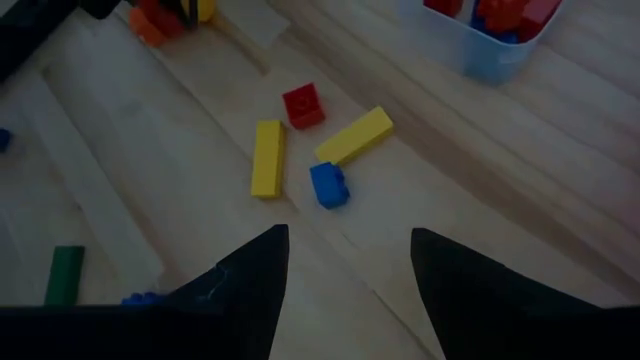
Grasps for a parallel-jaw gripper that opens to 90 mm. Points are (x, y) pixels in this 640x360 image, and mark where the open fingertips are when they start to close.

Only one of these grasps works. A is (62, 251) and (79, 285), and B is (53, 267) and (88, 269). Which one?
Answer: B

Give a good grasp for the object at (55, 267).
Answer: [[40, 296], [95, 276]]

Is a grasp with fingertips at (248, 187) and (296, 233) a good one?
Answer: No

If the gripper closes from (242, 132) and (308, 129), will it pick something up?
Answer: No

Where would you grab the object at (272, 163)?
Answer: [[249, 162], [293, 160]]

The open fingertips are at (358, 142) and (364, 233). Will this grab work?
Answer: No

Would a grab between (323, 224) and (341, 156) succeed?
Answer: Yes

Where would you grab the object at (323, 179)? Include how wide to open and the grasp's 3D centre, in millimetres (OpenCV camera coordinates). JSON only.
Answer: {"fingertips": [[310, 197], [358, 180]], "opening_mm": 46, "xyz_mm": [9, 7, 289]}

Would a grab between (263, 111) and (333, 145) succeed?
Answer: No

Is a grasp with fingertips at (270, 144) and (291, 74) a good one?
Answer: No

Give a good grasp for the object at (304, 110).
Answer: [[282, 121], [333, 101]]

